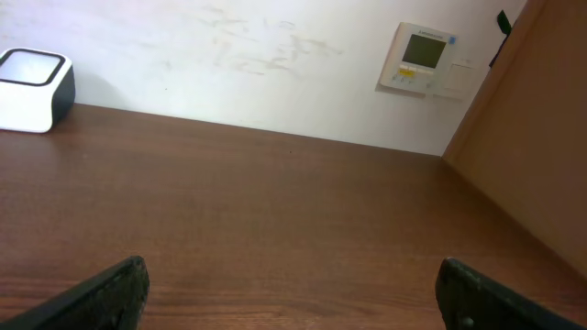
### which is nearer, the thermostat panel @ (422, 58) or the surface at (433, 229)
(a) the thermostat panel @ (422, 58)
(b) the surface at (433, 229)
b

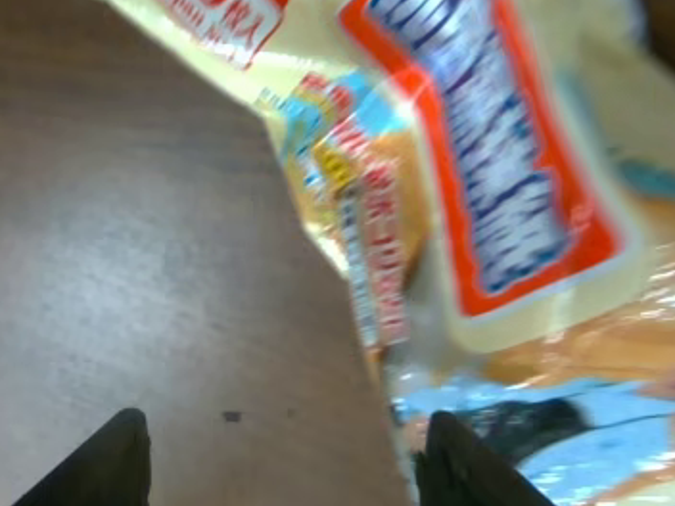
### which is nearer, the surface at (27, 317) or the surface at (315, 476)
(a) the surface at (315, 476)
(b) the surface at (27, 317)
a

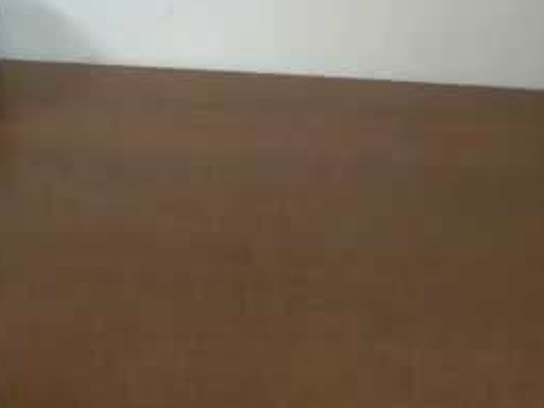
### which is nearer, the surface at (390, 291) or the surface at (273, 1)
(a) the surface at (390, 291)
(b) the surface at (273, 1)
a

